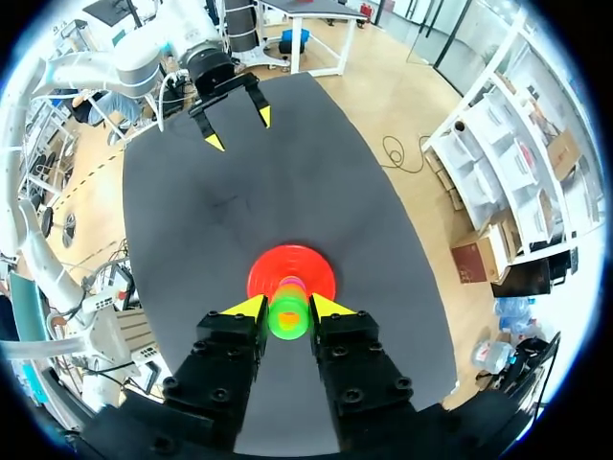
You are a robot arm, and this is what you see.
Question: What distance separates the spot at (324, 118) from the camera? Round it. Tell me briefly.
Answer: The spot at (324, 118) sits about 49 centimeters away.

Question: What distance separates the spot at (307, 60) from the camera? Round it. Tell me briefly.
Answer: The spot at (307, 60) sits about 160 centimeters away.

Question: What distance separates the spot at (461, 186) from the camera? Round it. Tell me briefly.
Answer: The spot at (461, 186) sits about 113 centimeters away.

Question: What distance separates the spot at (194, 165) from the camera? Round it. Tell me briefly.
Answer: The spot at (194, 165) sits about 45 centimeters away.

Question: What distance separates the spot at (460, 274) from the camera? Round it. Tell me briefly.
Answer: The spot at (460, 274) sits about 109 centimeters away.

